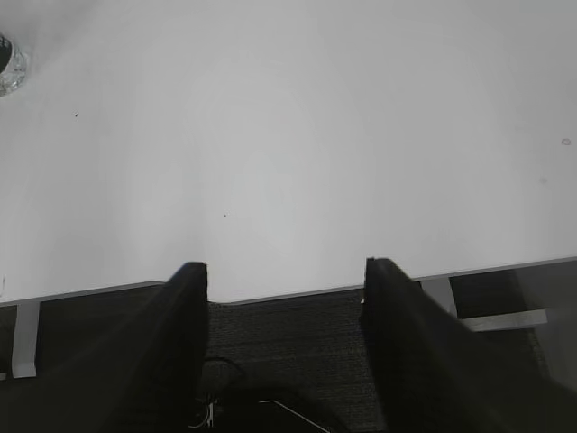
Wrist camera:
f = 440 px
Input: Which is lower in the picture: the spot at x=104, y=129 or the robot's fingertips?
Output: the robot's fingertips
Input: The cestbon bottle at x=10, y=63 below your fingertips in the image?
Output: no
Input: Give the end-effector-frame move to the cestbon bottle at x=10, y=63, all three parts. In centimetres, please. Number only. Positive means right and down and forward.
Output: [-23.7, -2.0, 31.4]
